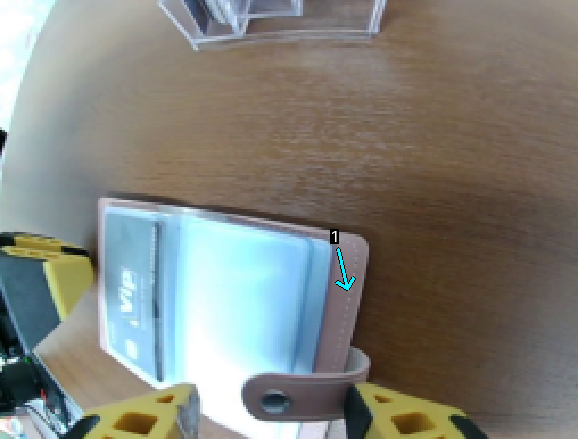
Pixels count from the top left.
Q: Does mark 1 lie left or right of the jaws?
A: right
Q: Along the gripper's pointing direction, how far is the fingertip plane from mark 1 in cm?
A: roughly 3.1 centimetres
